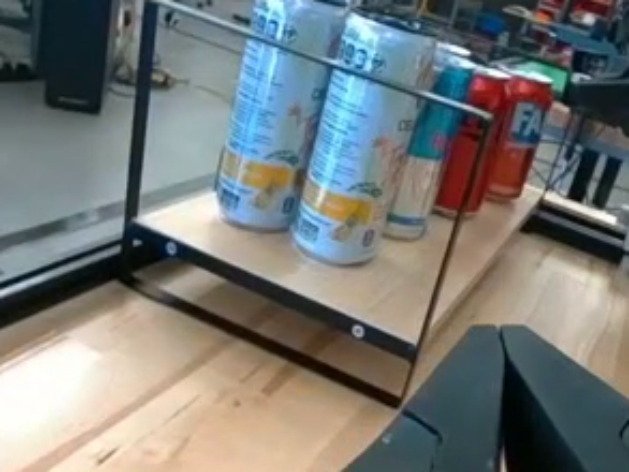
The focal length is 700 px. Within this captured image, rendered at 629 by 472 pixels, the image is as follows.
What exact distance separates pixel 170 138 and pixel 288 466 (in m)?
3.186

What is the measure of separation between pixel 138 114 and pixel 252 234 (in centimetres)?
10.2

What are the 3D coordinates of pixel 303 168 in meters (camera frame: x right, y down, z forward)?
(-0.005, -0.044, 0.462)

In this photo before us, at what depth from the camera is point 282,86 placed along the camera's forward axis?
0.438 metres

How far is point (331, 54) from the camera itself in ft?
1.412

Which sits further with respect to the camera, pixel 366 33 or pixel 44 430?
pixel 366 33

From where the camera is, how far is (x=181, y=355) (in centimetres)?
41.0

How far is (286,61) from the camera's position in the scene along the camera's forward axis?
0.431 meters

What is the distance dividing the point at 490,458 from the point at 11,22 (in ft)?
13.954

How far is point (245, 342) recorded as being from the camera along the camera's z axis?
43.6 cm

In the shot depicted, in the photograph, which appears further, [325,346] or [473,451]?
[325,346]

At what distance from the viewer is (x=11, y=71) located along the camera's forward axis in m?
3.747

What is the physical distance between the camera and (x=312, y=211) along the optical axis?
1.473ft

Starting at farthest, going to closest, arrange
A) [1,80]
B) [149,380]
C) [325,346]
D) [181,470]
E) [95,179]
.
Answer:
[1,80]
[95,179]
[325,346]
[149,380]
[181,470]

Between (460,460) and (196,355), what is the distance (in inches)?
14.33

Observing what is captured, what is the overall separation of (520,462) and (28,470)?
281 millimetres

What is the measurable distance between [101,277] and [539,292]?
0.355m

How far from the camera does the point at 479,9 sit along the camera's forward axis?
3.764 m

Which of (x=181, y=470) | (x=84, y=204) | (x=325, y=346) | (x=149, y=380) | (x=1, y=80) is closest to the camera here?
(x=181, y=470)

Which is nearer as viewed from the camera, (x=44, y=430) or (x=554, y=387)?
(x=554, y=387)

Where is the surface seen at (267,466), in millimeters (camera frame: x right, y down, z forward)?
(-21, 110, 340)

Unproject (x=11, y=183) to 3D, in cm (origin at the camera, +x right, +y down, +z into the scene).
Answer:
(-103.3, -18.3, 264.0)

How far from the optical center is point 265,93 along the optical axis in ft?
1.453
